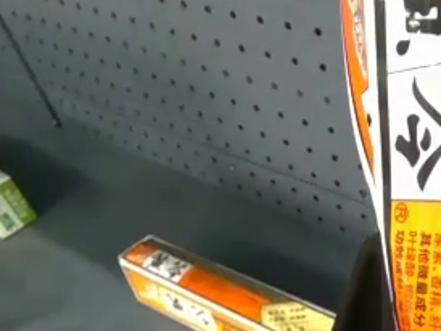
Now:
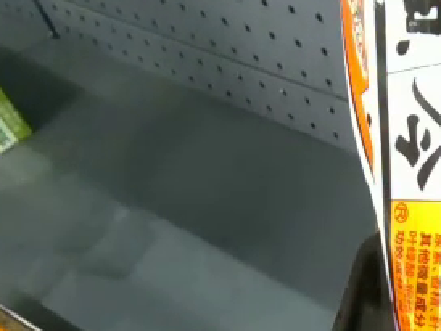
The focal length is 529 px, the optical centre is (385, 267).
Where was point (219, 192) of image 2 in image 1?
hidden
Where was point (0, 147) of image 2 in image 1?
[7, 231]
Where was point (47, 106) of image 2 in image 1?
[52, 193]
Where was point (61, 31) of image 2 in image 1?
[65, 120]
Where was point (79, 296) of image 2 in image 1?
out of view
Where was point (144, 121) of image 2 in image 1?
[141, 205]
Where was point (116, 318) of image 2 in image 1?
out of view
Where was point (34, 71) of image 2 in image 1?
[39, 159]
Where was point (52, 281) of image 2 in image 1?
out of view
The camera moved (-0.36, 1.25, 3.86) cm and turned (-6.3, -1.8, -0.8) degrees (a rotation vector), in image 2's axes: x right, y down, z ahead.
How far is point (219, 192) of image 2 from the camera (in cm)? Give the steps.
In image 1: hidden, so can't triangulate
Depth by eye ≈ 43.0 cm
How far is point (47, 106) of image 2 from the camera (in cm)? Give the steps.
In image 1: (52, 193)
Lens distortion: small
With the camera's turn undone = (52, 193) rotated by (6.3, 1.8, 0.8) degrees = (69, 130)
Disparity in y = 130 - 106 = 24 px
Pixels from centre = 130 - 267 = -137 px
Depth = (focal length × move down - pixels from centre × move ahead) / disparity = (529 × 1.25 - (-137) × 3.86) / 24 = (661.25 - (-528.82)) / 24 = 1190.07 / 24 = 49.6 cm
